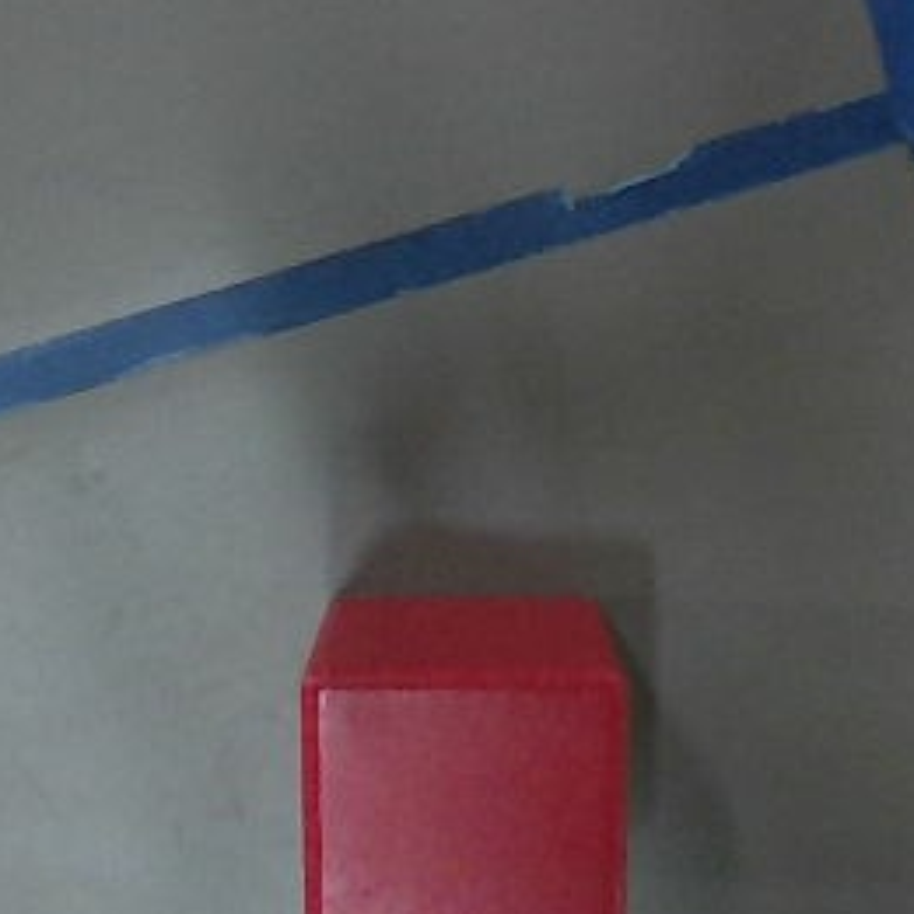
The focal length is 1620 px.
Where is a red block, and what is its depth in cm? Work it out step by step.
Pixel: (467, 719)
Edge pixels: (306, 786), (625, 786)
Size in pixels = 625 − 306 = 319 px
Physical size ≈ 4.7 cm
Distance from the camera = focal length × physical size ÷ size in pixels = 1620 × 4.7 ÷ 319 = 23.9 cm
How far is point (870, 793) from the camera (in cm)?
29.3
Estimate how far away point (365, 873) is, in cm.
24.2
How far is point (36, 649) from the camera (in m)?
0.29
